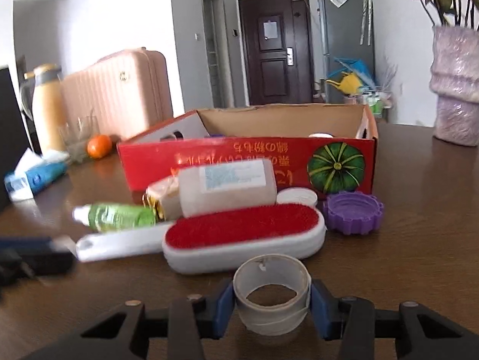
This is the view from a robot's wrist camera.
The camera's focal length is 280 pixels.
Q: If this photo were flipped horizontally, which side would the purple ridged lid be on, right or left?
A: left
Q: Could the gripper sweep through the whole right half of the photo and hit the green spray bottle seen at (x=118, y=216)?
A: no
